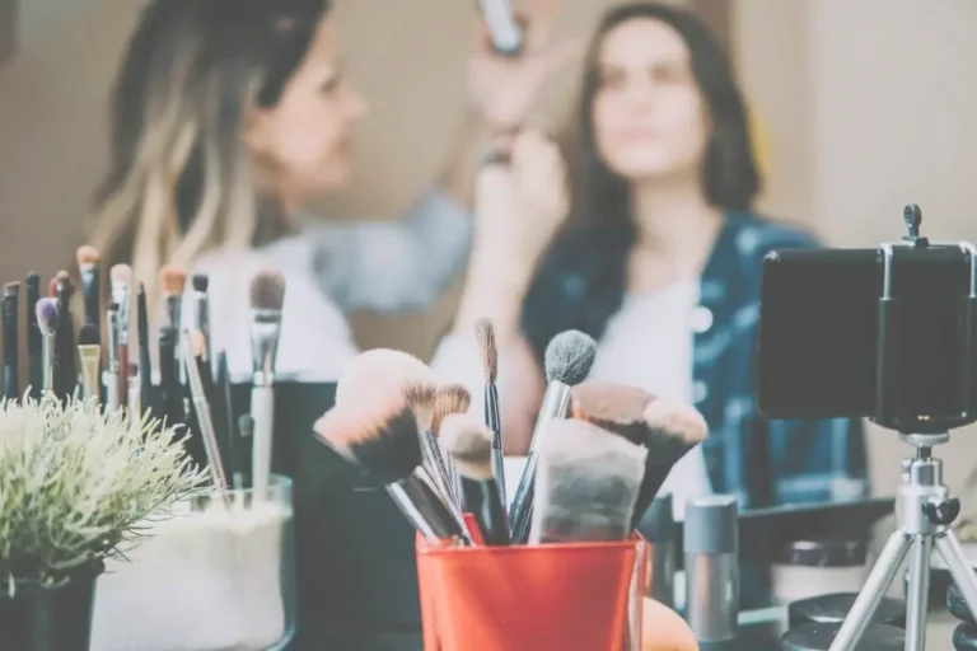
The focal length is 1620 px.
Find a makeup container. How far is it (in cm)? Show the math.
Location: (841, 610)
Endpoints: (788, 610), (905, 610)
Size in pixels = 905 - 788 = 117 px
Actual size ≈ 7.0 cm
Distance from the camera = focal length * actual size / size in pixels = 1620 * 7.0 / 117 = 96.9 cm
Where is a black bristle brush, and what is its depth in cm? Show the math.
Location: (491, 397)
Endpoints: (484, 319), (503, 502)
Size in pixels = sqrt((503 - 484)^2 + (502 - 319)^2) = 184 px
Actual size ≈ 10.0 cm
Distance from the camera = focal length * actual size / size in pixels = 1620 * 10.0 / 184 = 88.0 cm
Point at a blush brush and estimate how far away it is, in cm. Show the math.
Location: (392, 459)
Endpoints: (347, 394), (464, 544)
Size in pixels = sqrt((464 - 347)^2 + (544 - 394)^2) = 190 px
Actual size ≈ 9.3 cm
Distance from the camera = focal length * actual size / size in pixels = 1620 * 9.3 / 190 = 79.3 cm
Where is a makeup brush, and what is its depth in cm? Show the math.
Location: (263, 366)
Endpoints: (261, 496), (269, 270)
Size in pixels = sqrt((269 - 261)^2 + (496 - 270)^2) = 226 px
Actual size ≈ 13.4 cm
Distance from the camera = focal length * actual size / size in pixels = 1620 * 13.4 / 226 = 96.1 cm
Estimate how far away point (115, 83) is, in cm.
99.1
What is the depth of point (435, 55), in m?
1.018
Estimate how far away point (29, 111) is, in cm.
98.6
